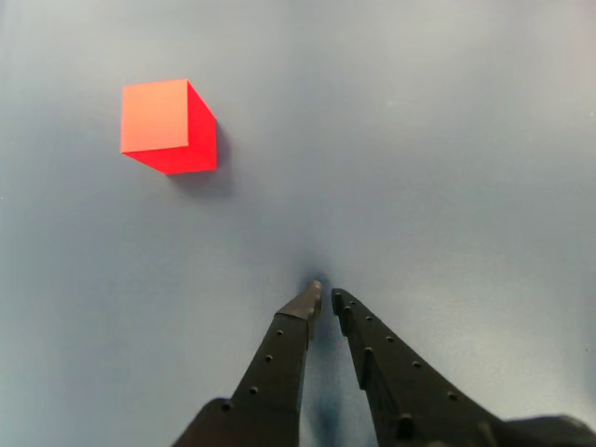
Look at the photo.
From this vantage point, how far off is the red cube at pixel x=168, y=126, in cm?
Its depth is about 11.5 centimeters.
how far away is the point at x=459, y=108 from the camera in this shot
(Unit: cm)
14.0 centimeters from the camera.
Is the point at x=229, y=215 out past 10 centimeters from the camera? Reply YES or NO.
YES.
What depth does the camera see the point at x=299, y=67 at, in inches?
The point at x=299, y=67 sits about 5.8 inches away.
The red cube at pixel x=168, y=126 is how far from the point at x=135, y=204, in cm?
Roughly 6.0 centimeters.
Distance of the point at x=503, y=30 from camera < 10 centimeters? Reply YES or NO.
NO.
